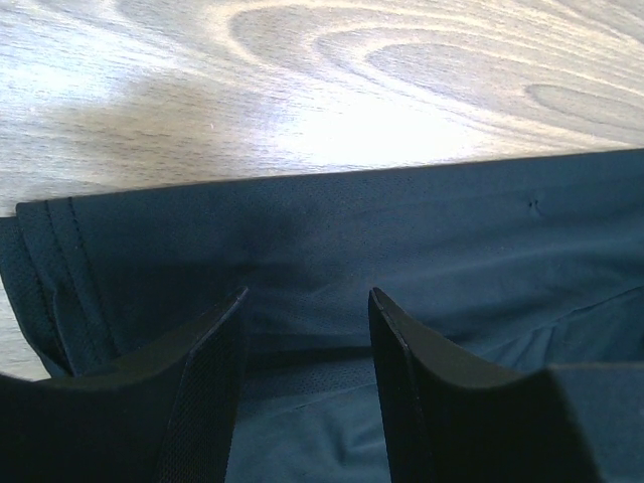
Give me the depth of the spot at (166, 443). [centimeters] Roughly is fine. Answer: Approximately 7 cm
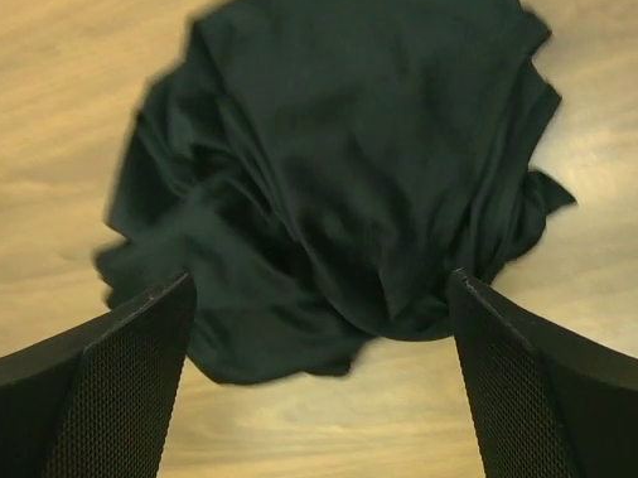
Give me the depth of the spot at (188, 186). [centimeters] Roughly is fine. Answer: Approximately 34 cm
